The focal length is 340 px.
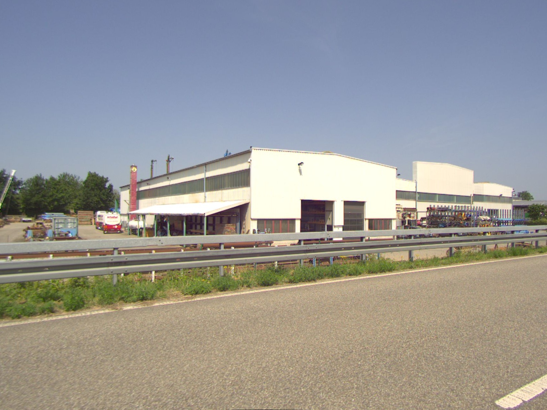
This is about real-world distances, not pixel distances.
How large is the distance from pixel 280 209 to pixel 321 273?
932 inches

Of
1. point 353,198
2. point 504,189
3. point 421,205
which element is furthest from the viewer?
point 504,189

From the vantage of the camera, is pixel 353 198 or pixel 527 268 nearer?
pixel 527 268

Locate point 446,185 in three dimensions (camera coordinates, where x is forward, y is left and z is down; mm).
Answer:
(65387, -33140, -3700)

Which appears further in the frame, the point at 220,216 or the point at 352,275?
the point at 220,216

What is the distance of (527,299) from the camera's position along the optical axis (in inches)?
217

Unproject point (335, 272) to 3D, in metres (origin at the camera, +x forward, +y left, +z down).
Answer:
(7.28, -1.32, 1.39)

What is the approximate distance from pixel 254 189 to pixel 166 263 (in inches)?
917

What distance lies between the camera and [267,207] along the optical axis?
2986cm

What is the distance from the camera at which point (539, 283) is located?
22.1 feet

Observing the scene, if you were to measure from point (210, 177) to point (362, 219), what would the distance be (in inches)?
680

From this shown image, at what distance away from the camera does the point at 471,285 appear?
21.0 ft

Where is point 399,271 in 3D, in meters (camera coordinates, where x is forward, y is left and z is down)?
(7.52, -2.80, 1.42)

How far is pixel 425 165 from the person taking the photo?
6119cm

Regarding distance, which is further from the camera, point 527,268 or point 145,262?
point 527,268

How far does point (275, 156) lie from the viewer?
99.8ft

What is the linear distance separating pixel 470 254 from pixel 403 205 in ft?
156

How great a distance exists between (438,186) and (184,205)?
5002 centimetres

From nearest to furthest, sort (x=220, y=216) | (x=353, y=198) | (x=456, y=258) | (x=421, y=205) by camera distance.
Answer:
1. (x=456, y=258)
2. (x=220, y=216)
3. (x=353, y=198)
4. (x=421, y=205)

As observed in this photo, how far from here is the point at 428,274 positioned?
7.22 m

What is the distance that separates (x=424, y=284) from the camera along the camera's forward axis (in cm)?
639

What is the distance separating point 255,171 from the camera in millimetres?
29215

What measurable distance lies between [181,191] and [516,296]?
39688 millimetres
